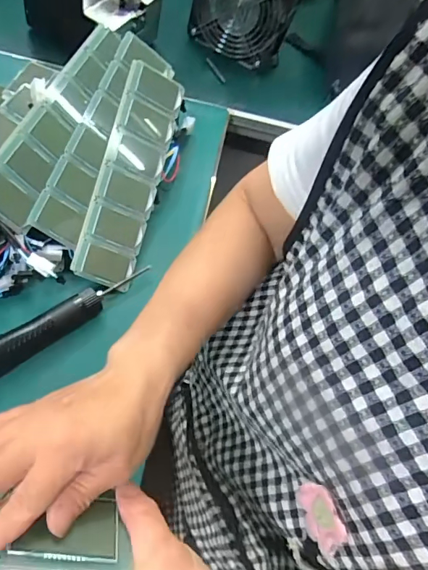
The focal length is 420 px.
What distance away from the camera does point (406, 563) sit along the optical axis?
8.33 inches

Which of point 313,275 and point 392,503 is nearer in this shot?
point 392,503

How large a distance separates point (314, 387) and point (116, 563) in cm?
14.4

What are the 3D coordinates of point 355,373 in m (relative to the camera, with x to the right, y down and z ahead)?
(0.065, 0.048, 0.237)

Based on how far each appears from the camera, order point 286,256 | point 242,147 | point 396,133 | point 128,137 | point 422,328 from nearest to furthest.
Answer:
point 422,328 → point 396,133 → point 286,256 → point 128,137 → point 242,147

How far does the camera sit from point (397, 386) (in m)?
0.223

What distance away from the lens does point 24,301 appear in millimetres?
488

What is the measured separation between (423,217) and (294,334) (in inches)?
3.42

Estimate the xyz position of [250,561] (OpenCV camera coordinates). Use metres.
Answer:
(0.026, 0.244, 0.366)

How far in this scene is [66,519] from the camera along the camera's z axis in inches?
8.12

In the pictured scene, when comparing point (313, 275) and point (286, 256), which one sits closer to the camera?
point (313, 275)

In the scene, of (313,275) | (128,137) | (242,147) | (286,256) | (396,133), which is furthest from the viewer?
(242,147)

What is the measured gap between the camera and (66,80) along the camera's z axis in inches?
20.22

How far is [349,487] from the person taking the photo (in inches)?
9.24

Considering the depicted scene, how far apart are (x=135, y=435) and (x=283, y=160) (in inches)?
8.33

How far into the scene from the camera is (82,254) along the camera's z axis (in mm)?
497

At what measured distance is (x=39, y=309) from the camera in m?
0.494

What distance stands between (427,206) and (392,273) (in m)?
0.032

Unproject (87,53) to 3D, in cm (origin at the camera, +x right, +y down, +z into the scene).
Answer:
(-16.9, -28.8, 53.5)

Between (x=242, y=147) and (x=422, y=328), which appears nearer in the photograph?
(x=422, y=328)

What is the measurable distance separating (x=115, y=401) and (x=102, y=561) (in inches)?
3.31

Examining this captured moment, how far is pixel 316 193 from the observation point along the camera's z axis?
297mm

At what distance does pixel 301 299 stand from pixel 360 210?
0.182 feet
